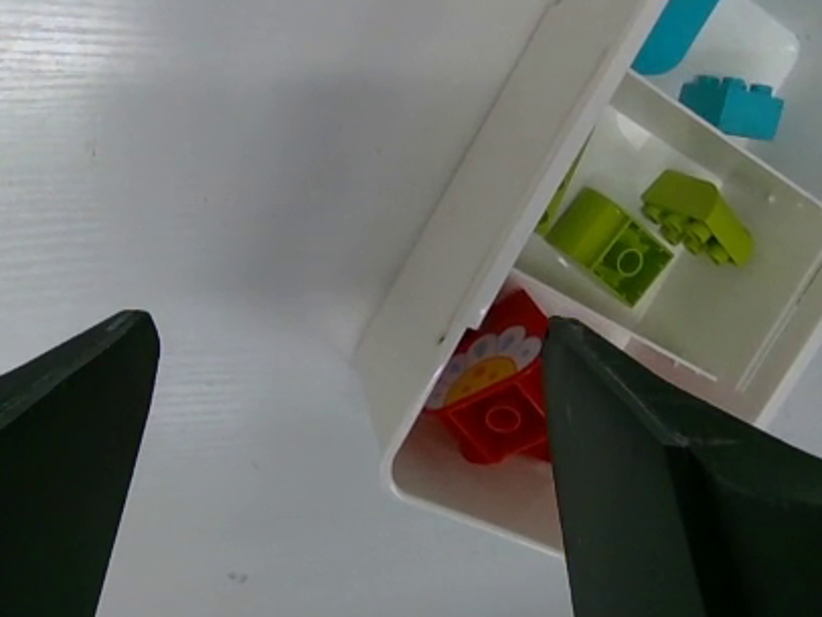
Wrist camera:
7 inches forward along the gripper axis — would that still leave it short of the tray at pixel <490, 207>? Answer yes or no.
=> No.
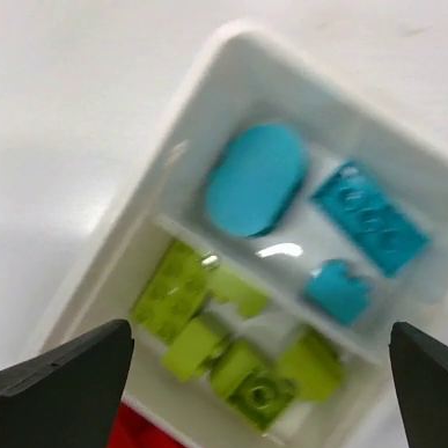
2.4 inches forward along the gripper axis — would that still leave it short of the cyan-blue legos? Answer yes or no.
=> Yes.
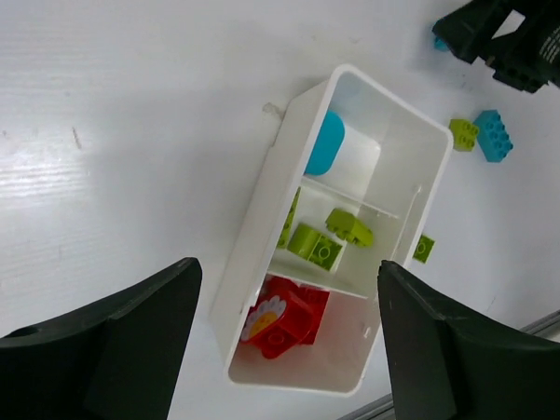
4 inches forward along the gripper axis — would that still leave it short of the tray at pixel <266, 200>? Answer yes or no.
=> Yes.
